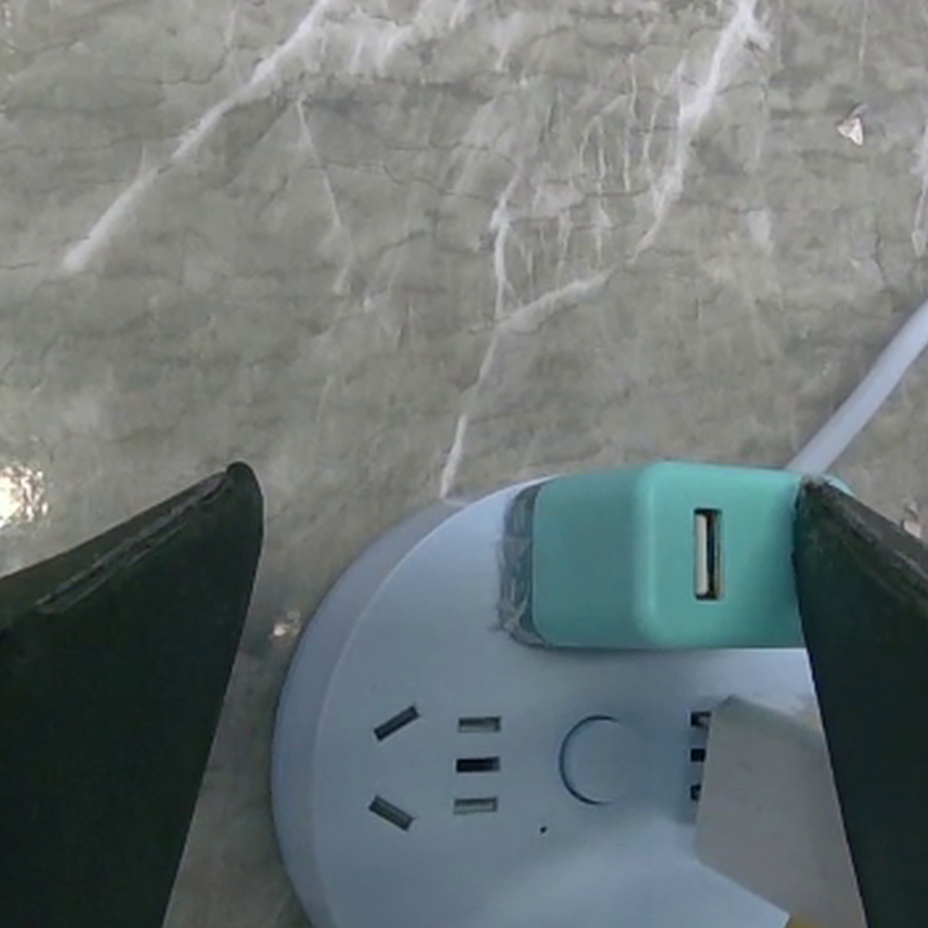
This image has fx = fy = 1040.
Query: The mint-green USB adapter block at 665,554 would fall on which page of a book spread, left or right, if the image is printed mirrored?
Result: left
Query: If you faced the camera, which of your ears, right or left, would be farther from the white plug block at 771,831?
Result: right
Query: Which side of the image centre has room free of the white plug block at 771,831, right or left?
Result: left
